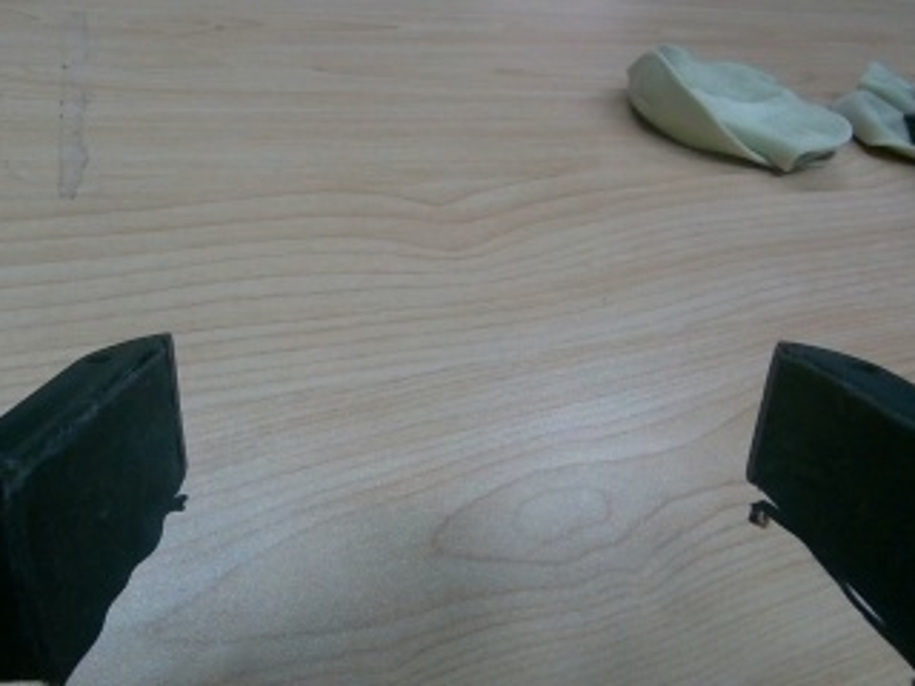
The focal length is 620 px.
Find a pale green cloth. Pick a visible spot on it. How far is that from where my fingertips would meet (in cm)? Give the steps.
Where the fingertips would meet: at (461, 384), depth ~ 11.4 cm
Pale green cloth: at (719, 107), depth ~ 28.5 cm
Ahead = object depth - fingertip depth = 28.5 - 11.4 = 17.1 cm
Right of the fingertips ~ 13.4 cm
Down from the fingertips ~ -11.7 cm
Straight-line distance = sqrt(ahead**2 + right**2 + down**2) = sqrt(17.1**2 + 13.4**2 + (-11.7)**2) = 24.7 cm
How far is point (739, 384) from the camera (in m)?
0.180
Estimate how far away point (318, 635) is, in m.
0.117
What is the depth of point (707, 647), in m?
0.125
